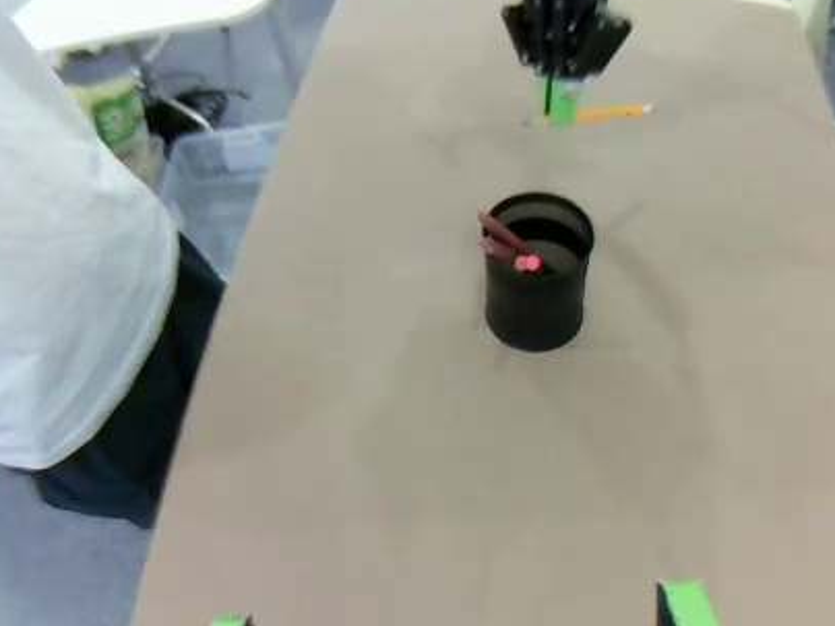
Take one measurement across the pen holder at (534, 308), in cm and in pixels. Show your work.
Real size ≈ 12.3 cm
Edge pixels: (530, 351), (545, 194)
Size in the image = sqrt((545 - 530)^2 + (351 - 194)^2) = 158 px
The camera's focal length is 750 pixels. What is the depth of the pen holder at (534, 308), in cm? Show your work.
Depth = focal length * real size / size in the image = 750 * 12.3 / 158 = 58.4 cm
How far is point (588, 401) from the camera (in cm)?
57.5
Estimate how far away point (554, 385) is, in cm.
58.4
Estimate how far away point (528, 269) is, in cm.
51.8
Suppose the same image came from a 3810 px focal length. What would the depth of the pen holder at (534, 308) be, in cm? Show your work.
Depth = focal length * real size / size in the image = 3810 * 12.3 / 158 = 296.6 cm
